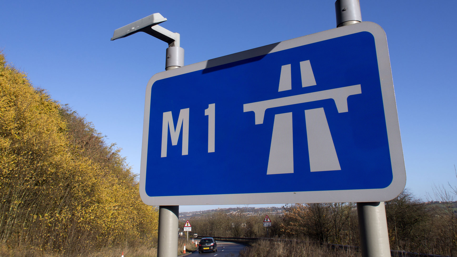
Input: Compute the norm of the vector from the lamp head at (138, 26) to the street light fixture at (156, 33).
(A) 16cm (B) 30cm (C) 8cm
Output: A
Input: The lamp head at (138, 26): more than 500cm from the lens or not?
(A) No (B) Yes
Output: A
Input: Point (365, 212) to point (235, 127), how far?
(A) 29cm (B) 16cm (C) 91cm (D) 51cm
Output: C
Input: Point (334, 44) from point (278, 82), distance?
(A) 41cm (B) 12cm (C) 28cm (D) 18cm
Output: A
